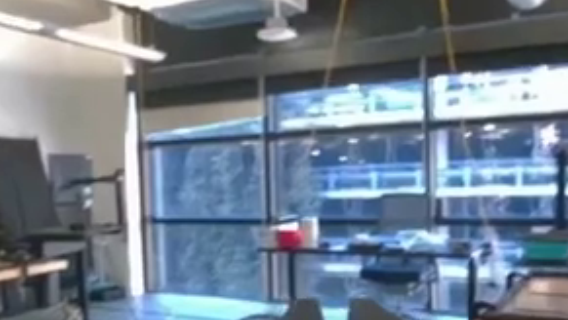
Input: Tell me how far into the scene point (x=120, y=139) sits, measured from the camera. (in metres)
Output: About 5.456m.
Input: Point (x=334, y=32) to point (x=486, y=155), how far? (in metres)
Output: About 1.458m.
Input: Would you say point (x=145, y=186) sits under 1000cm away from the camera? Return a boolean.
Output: True
